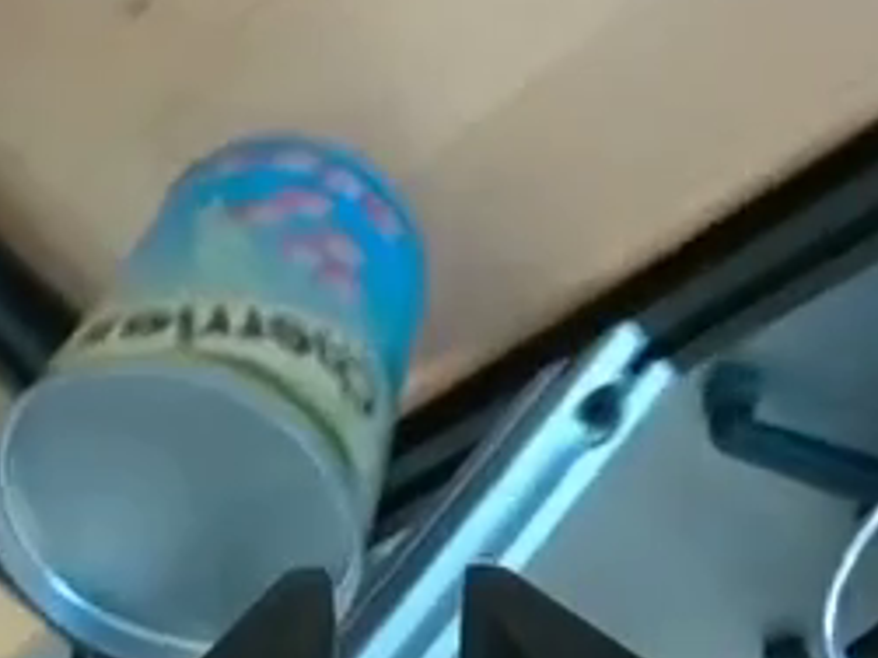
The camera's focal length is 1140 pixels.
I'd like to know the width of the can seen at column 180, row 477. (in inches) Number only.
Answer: 2.4
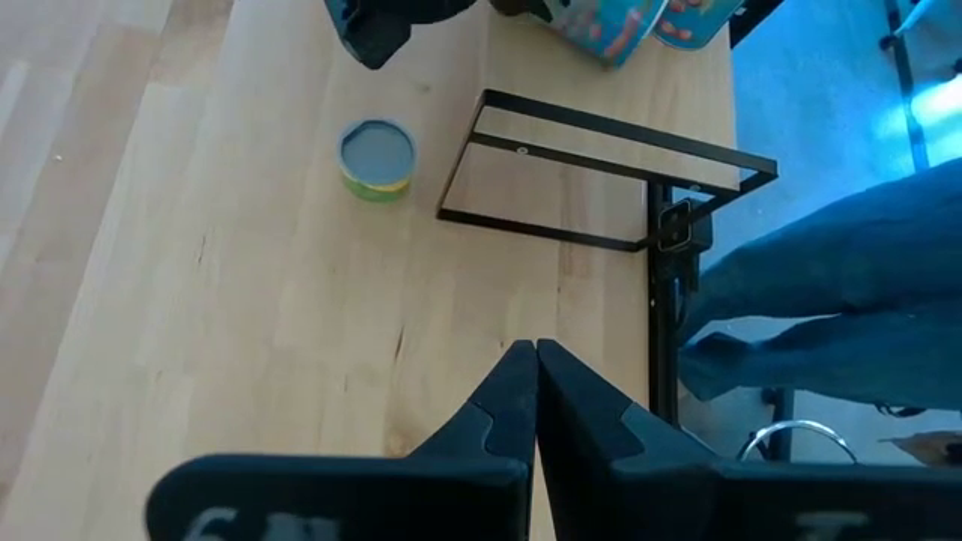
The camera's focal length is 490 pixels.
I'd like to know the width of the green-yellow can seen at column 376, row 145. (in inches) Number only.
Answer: 2.5
